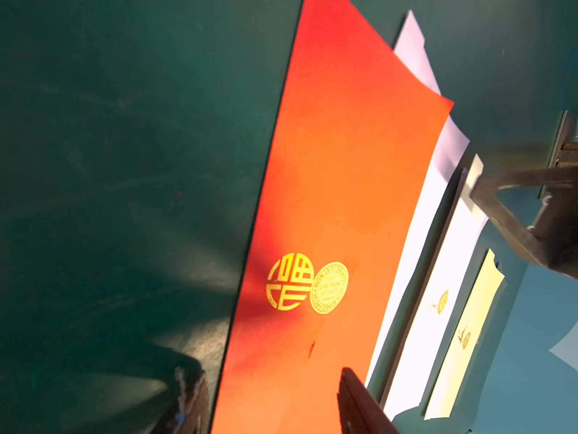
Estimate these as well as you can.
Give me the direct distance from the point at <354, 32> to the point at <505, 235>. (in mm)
159 mm

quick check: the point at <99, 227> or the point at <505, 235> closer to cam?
The point at <99, 227>

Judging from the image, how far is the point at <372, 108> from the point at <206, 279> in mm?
103 mm

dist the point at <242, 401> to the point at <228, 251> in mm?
64 mm

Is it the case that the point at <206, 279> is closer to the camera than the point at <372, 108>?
Yes

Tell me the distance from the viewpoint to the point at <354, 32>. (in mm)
105 mm

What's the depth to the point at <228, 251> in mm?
85 mm

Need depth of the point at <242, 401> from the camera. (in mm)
99 mm

